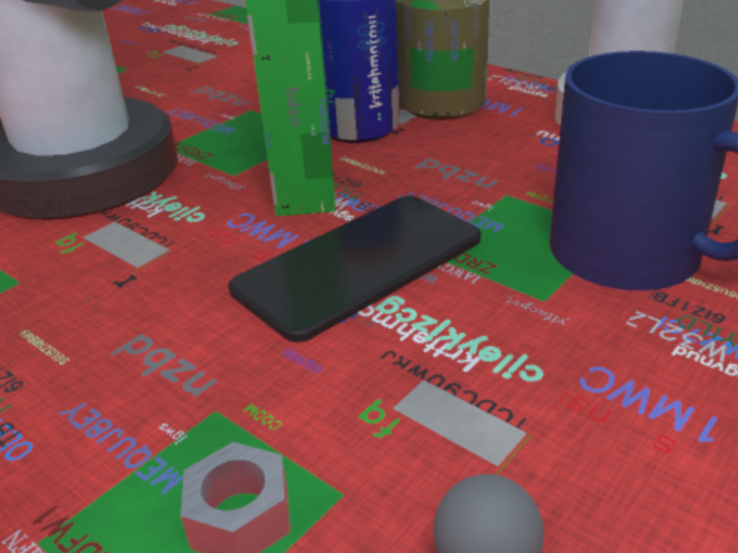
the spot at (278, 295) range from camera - 42 cm.
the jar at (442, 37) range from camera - 58 cm.
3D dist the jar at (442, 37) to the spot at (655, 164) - 25 cm.
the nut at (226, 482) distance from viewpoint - 32 cm.
